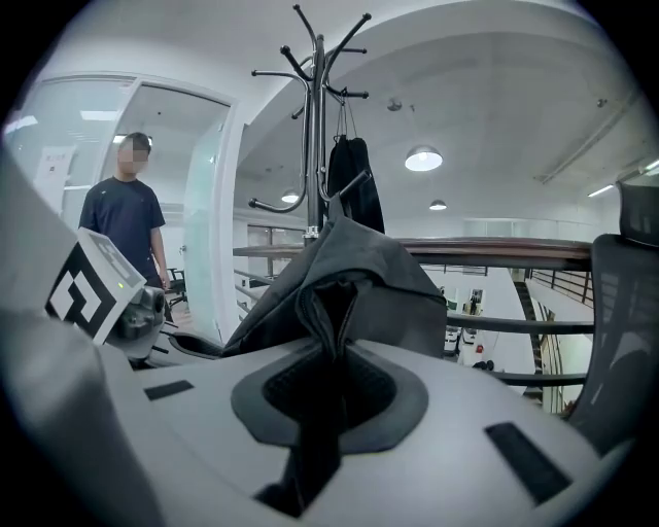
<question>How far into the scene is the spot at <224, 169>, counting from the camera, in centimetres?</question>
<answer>97.2</answer>
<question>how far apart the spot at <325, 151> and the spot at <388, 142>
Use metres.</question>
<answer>3.390</answer>
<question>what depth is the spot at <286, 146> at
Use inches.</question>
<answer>103.7</answer>
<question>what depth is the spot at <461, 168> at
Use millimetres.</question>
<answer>2788</answer>
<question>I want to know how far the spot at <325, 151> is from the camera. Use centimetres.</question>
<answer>27.1</answer>
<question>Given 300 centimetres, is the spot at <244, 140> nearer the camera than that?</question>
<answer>yes</answer>
